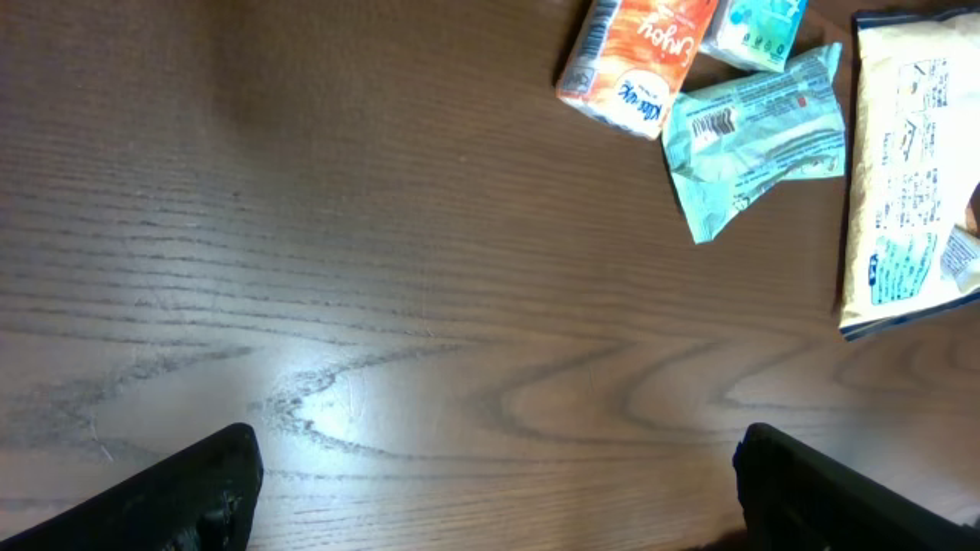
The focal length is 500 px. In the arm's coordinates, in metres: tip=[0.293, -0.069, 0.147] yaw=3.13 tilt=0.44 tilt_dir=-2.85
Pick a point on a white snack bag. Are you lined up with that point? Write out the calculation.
White snack bag: at (916, 152)
Where the gripper would land: (354, 248)
Error right in the picture ≈ 0.384 m
Error up in the picture ≈ 0.037 m
Picture right, in the arm's axes = (cos(yaw), sin(yaw)) = (cos(3.13), sin(3.13)) = (-1.000, 0.012)
Picture up, in the arm's axes = (-sin(yaw), cos(yaw)) = (-0.012, -1.000)
Move = error right × picture right + error up × picture up = 0.384 × (-1.000, 0.012) + 0.037 × (-0.012, -1.000) = (-0.384, -0.032) m
Target = tip + move = (0.293, -0.069) + (-0.384, -0.032) = (-0.091, -0.101) m
Length of the move = √((-0.384)² + (-0.032)²) = 0.385 m
Lined up (within 0.02 m)? 0.385 ≥ 0.02, so no
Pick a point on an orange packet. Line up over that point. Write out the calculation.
Orange packet: at (637, 43)
Where the gripper would land: (354, 248)
Error right in the picture ≈ 0.124 m
Error up in the picture ≈ 0.091 m
Picture right, in the arm's axes = (cos(yaw), sin(yaw)) = (cos(3.13), sin(3.13)) = (-1.000, 0.012)
Picture up, in the arm's axes = (-sin(yaw), cos(yaw)) = (-0.012, -1.000)
Move = error right × picture right + error up × picture up = 0.124 × (-1.000, 0.012) + 0.091 × (-0.012, -1.000) = (-0.125, -0.090) m
Target = tip + move = (0.293, -0.069) + (-0.125, -0.090) = (0.168, -0.159) m
Length of the move = √((-0.125)² + (-0.090)²) = 0.154 m
Lined up before moving (within 0.02 m)? 0.154 ≥ 0.02, so no
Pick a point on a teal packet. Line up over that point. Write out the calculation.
Teal packet: at (754, 132)
Where the gripper would land: (354, 248)
Error right in the picture ≈ 0.207 m
Error up in the picture ≈ 0.052 m
Picture right, in the arm's axes = (cos(yaw), sin(yaw)) = (cos(3.13), sin(3.13)) = (-1.000, 0.012)
Picture up, in the arm's axes = (-sin(yaw), cos(yaw)) = (-0.012, -1.000)
Move = error right × picture right + error up × picture up = 0.207 × (-1.000, 0.012) + 0.052 × (-0.012, -1.000) = (-0.208, -0.050) m
Target = tip + move = (0.293, -0.069) + (-0.208, -0.050) = (0.085, -0.119) m
Length of the move = √((-0.208)² + (-0.050)²) = 0.214 m
Lined up before moving (within 0.02 m)? 0.214 ≥ 0.02, so no
